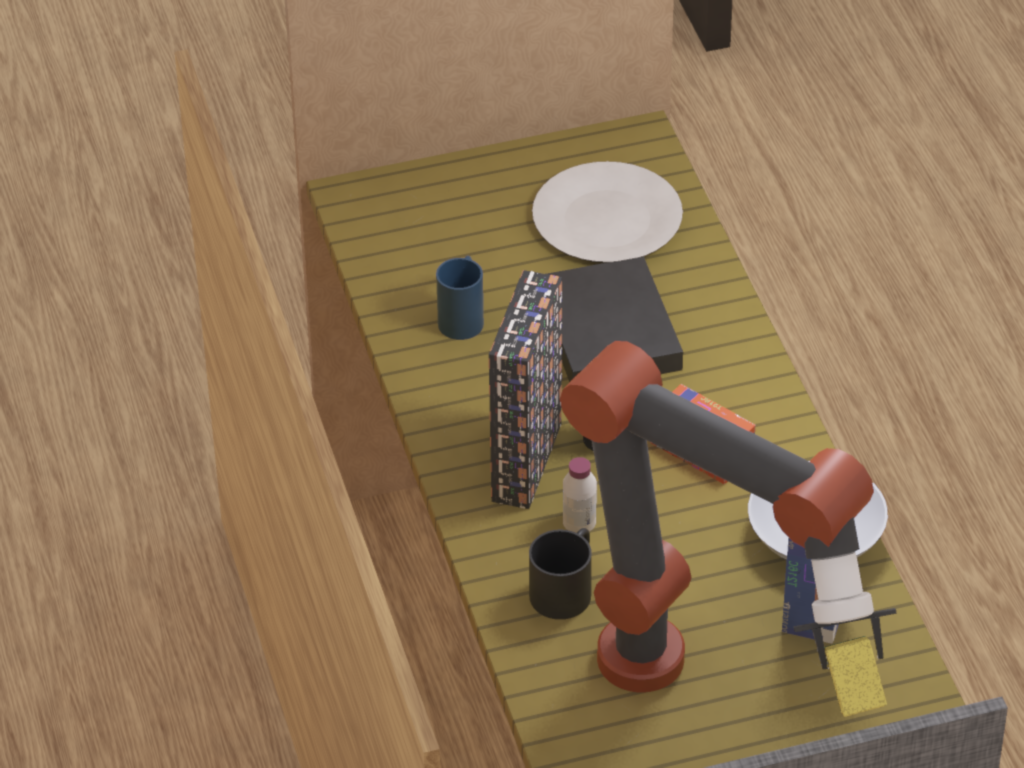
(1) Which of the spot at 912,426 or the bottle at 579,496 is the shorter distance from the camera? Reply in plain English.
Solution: The bottle at 579,496, it seems.
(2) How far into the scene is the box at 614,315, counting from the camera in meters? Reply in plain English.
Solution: It's about 5.05 metres away.
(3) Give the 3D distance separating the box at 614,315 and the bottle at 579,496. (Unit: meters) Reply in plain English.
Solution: It's about 0.41 metres.
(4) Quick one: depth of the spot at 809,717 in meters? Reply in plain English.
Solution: That's 4.55 metres.
